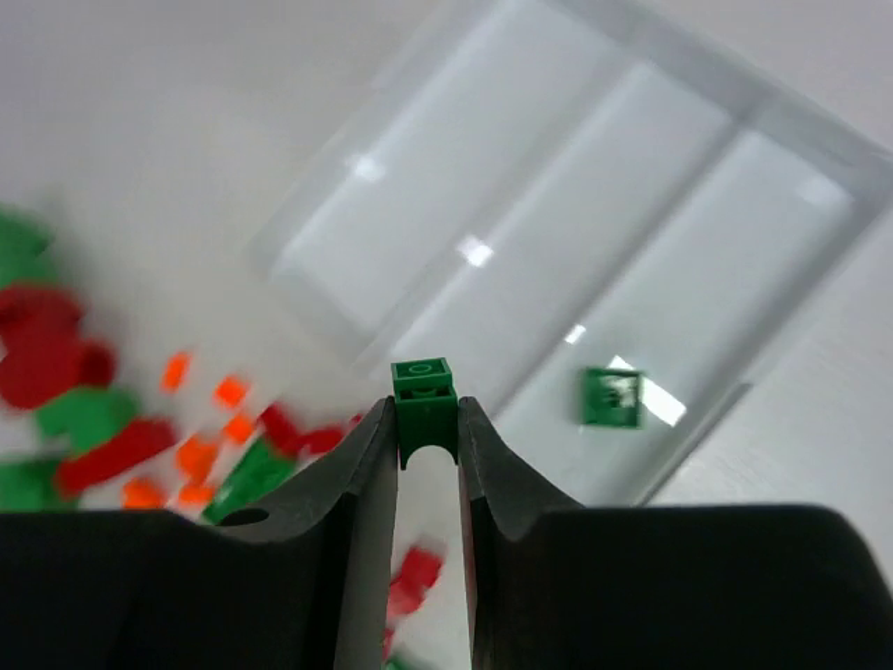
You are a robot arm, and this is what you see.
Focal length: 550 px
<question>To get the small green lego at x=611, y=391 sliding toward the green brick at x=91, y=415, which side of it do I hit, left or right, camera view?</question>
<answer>right</answer>
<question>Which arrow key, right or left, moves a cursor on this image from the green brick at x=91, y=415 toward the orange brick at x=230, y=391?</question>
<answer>right</answer>
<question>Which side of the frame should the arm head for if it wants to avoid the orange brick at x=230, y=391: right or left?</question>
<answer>right</answer>
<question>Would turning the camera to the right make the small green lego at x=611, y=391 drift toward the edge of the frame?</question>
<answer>no</answer>
